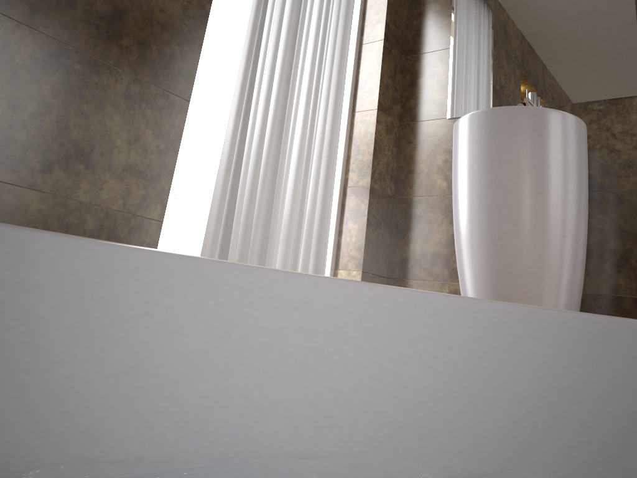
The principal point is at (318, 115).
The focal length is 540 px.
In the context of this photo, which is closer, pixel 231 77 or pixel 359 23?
pixel 359 23

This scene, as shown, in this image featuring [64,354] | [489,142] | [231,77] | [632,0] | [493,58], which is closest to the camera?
[64,354]

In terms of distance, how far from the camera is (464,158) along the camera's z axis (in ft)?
6.10

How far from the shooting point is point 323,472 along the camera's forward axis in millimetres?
327

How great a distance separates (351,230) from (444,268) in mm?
411

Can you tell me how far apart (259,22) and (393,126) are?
983mm

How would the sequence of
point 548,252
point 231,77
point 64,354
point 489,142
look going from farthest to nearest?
1. point 231,77
2. point 489,142
3. point 548,252
4. point 64,354

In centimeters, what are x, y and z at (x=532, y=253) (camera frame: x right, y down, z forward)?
(65, 42, 163)

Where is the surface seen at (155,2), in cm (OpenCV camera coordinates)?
(-47, -32, 154)

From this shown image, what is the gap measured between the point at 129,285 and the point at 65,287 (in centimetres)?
4

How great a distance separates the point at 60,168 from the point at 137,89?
30 centimetres

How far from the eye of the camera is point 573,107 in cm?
211

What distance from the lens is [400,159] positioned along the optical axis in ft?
8.23

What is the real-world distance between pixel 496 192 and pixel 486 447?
1402mm

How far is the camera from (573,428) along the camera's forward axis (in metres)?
0.41

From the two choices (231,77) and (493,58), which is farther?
(231,77)

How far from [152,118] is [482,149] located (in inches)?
41.7

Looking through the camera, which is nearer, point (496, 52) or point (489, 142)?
point (489, 142)

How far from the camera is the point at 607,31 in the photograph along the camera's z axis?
6.96 ft

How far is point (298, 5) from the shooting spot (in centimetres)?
200

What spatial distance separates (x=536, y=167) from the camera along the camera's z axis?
1.70 m

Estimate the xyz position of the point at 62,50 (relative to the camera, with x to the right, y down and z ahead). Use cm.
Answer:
(-62, -16, 131)

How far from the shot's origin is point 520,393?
1.41ft
